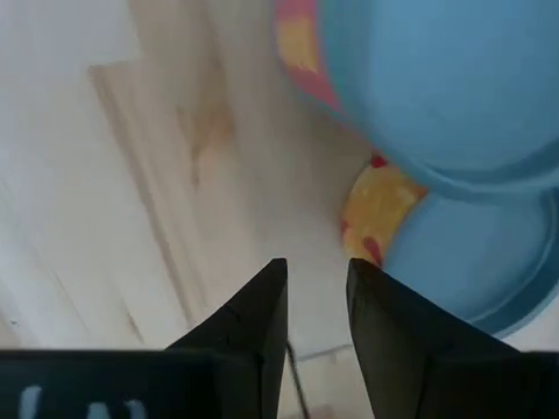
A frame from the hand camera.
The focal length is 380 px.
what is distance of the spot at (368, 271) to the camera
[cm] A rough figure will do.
approximately 9 cm

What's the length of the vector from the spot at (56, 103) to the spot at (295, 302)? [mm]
approximately 138 mm

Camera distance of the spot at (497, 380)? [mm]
approximately 43 mm

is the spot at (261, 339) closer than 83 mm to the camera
yes

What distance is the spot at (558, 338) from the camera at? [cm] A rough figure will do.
approximately 25 cm

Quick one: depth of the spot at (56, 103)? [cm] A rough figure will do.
approximately 14 cm

